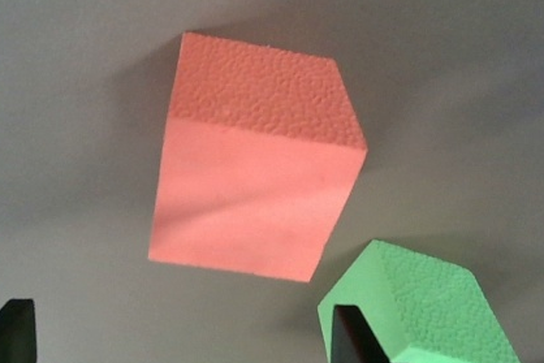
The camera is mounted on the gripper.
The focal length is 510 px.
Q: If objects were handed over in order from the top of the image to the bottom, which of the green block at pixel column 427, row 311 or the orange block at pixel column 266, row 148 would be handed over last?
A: The green block
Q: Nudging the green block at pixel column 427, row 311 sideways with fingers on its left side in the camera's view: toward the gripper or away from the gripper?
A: Away from the gripper
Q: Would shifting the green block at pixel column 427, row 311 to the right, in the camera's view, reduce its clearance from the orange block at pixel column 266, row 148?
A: No
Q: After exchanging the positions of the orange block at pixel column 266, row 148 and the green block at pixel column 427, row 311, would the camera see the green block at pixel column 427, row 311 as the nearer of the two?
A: Yes
